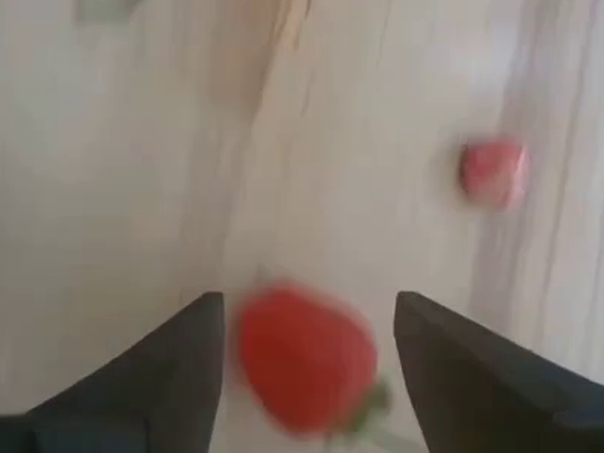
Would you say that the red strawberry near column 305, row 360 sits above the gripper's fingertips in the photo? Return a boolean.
False.
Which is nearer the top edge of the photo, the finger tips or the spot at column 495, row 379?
The finger tips are nearer the top of the photo than the spot at column 495, row 379.
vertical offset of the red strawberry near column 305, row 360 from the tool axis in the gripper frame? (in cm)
The TCP, moving up or down in the end effector's frame to center on the red strawberry near column 305, row 360, needs to go 2.8 cm down.
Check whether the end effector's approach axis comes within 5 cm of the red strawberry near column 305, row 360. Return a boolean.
true
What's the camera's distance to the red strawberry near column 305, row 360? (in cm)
Judging by eye, the red strawberry near column 305, row 360 is 13.6 cm from the camera.
